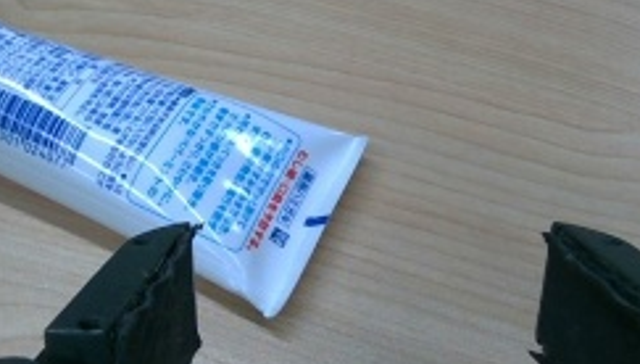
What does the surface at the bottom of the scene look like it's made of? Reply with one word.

Wood

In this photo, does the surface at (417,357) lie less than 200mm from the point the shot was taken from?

yes

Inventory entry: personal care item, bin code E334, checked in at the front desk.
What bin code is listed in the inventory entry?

Bin code E334

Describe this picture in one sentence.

A white tube printed with blue and red text lies on a light wood-grain surface, with the two dark fingers of a gripper showing at the bottom corners.

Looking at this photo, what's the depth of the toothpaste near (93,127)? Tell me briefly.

The depth is 148mm.

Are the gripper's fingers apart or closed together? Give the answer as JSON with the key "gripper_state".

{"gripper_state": "apart"}

